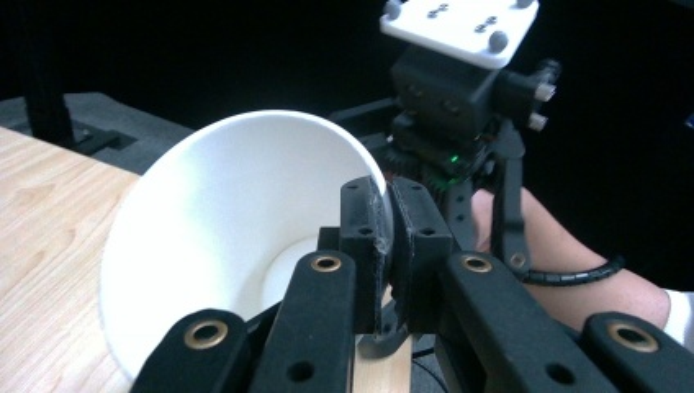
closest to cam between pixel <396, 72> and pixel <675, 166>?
Pixel <396, 72>.
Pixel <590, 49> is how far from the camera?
88.5 cm.
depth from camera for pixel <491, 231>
14.9 cm.
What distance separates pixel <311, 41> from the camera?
111.4 cm.
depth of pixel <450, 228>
14.6 cm.
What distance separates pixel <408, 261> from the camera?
7.8 cm.
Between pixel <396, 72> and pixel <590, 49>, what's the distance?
98.8 cm.
